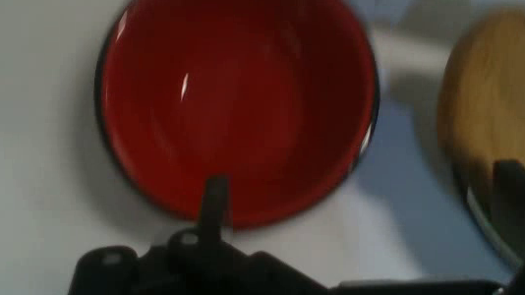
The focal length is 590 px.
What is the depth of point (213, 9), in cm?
37.2
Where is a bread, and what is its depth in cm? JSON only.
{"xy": [504, 104], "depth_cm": 30.8}
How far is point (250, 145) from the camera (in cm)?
36.5
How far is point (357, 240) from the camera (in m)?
0.357
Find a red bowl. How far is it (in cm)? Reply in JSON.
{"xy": [237, 85], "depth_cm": 37.6}
